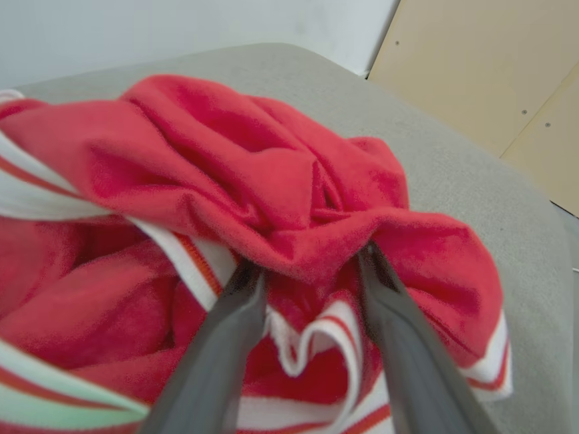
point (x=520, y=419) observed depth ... 7.2in
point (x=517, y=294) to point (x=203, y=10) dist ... 21.4in
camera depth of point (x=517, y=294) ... 9.9in
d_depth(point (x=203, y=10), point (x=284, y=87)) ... 3.6in
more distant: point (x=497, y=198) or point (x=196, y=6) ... Point (x=196, y=6)
